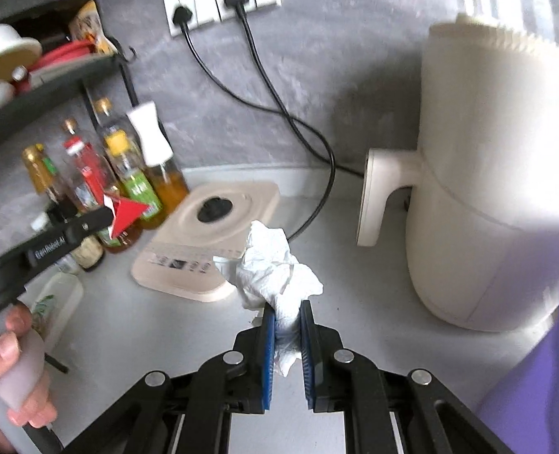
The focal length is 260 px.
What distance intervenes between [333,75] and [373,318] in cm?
29.8

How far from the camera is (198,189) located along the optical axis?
44.5 cm

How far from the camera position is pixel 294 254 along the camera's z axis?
31.9 centimetres

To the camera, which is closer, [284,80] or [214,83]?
[284,80]

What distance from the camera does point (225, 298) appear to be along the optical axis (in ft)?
0.928

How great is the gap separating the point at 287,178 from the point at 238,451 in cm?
37.2

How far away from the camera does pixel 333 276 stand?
0.917ft

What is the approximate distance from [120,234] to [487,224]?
47.9 centimetres

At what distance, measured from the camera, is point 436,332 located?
0.658ft

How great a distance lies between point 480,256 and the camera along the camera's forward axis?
141 millimetres

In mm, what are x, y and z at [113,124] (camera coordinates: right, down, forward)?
(-312, -198, 380)

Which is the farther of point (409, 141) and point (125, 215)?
point (409, 141)

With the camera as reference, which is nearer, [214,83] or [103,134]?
[214,83]

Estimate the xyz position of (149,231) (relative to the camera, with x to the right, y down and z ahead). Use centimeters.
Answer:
(-23.8, 0.5, 42.7)

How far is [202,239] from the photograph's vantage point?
33.2 cm

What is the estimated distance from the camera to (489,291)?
0.484 ft

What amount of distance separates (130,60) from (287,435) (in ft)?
1.862

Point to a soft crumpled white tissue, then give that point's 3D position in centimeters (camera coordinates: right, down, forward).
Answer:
(276, 273), at (-0.1, 2.1, 11.7)
